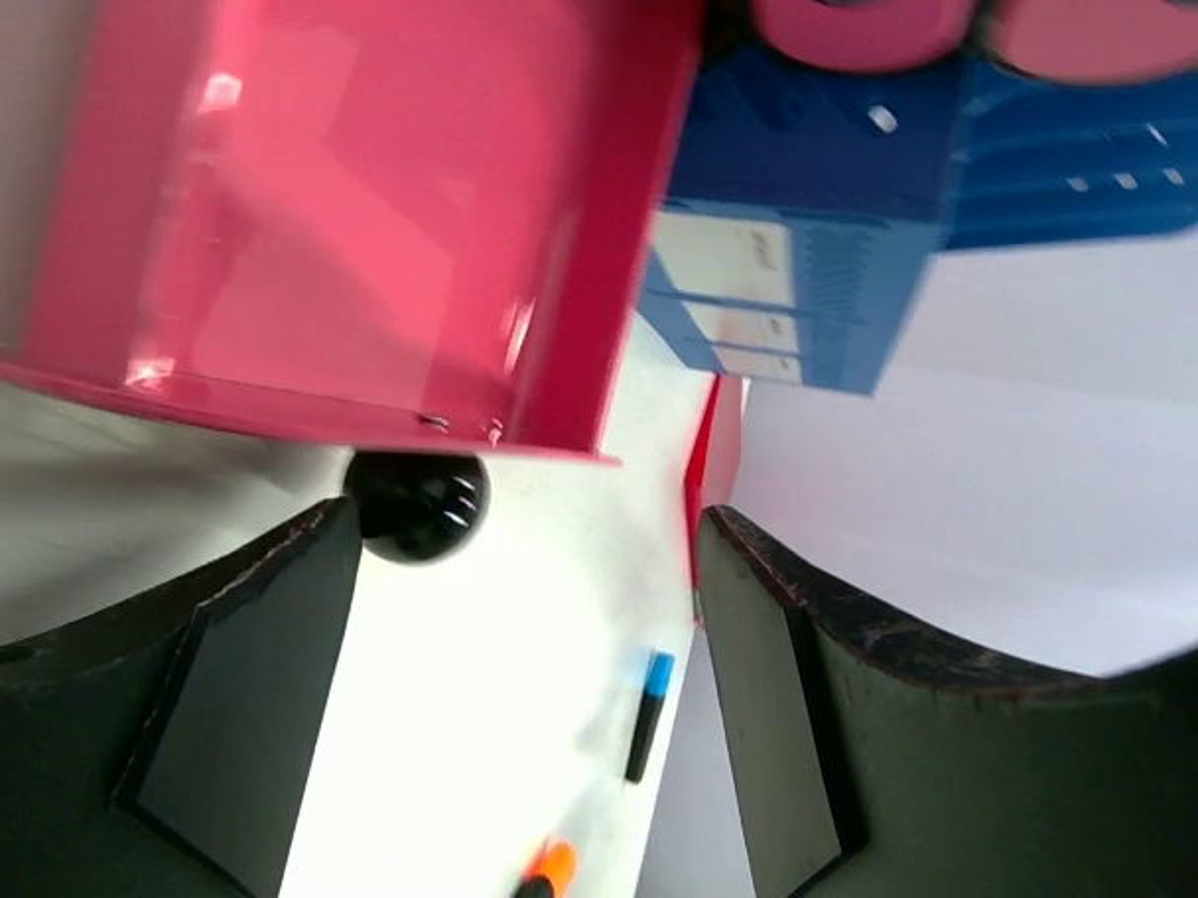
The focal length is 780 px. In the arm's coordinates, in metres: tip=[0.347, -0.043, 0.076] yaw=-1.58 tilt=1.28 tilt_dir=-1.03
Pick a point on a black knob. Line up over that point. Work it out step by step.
Black knob: pixel (414, 507)
Going straight down, the gripper lands at: (432, 504)
Error right in the image: about -0.002 m
Error up in the image: about 0.000 m
Image right, in the arm's axes = (cos(yaw), sin(yaw)) = (cos(-1.58), sin(-1.58)) = (-0.009, -1.000)
Image up, in the arm's axes = (-sin(yaw), cos(yaw)) = (1.000, -0.009)
Move = error right * image right + error up * image up = -0.002 * (-0.009, -1.000) + 0.000 * (1.000, -0.009) = (0.000, 0.002) m
Goal = tip + move = (0.347, -0.043) + (0.000, 0.002) = (0.347, -0.041) m
Length of the move = sqrt(0.000^2 + 0.002^2) = 0.002 m
Lined up already (within 0.02 m)? 0.002 < 0.02, so yes
